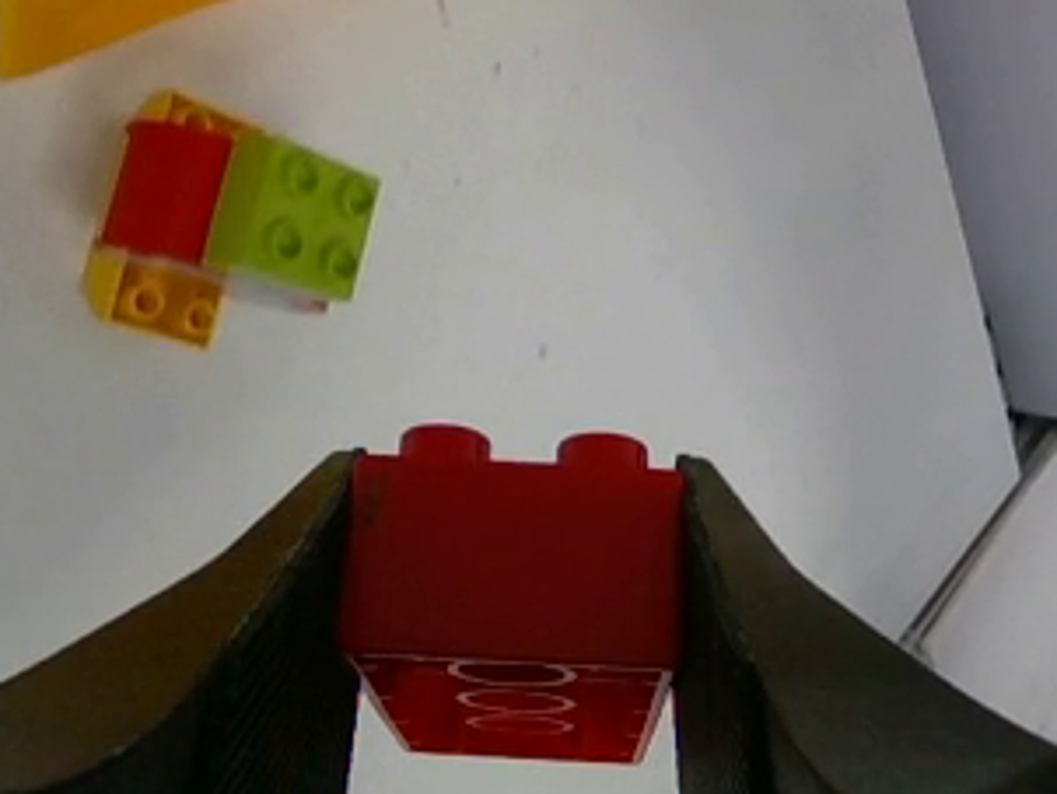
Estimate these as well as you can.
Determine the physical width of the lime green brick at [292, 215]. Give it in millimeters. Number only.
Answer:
35
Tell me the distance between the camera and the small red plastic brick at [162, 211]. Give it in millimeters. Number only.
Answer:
325
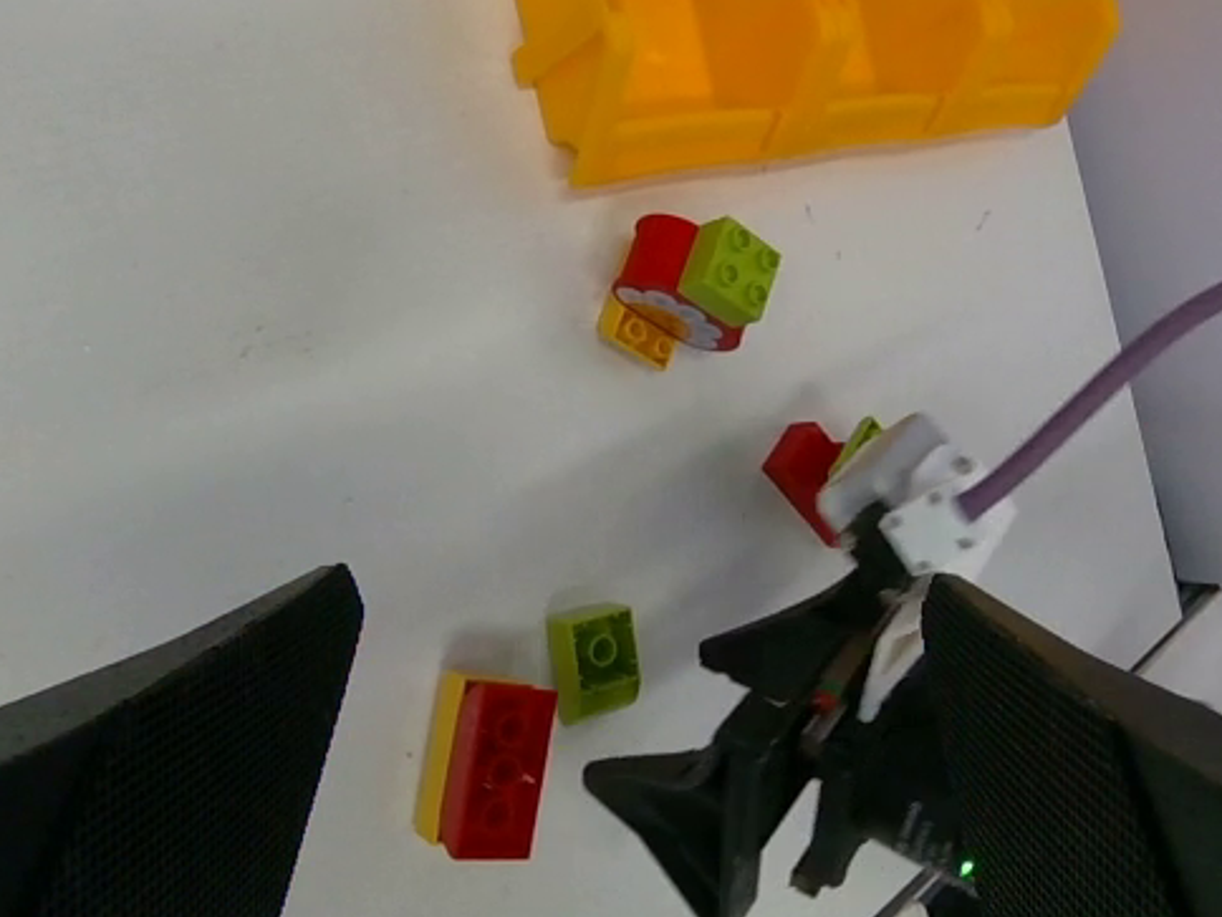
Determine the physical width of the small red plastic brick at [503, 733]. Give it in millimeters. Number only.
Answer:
36
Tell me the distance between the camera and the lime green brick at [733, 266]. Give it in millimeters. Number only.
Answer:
395
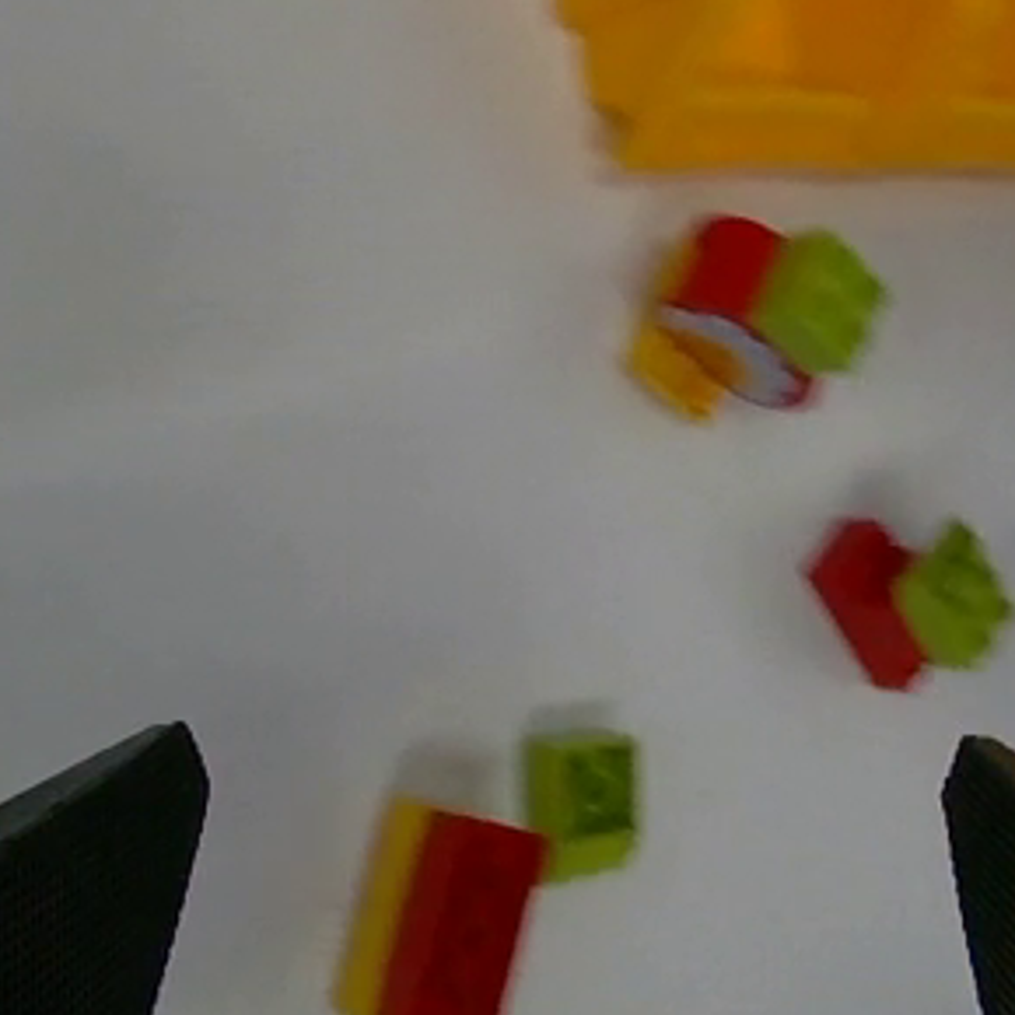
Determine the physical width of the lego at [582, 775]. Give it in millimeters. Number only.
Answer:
37
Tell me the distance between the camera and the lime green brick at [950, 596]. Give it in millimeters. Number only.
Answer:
486
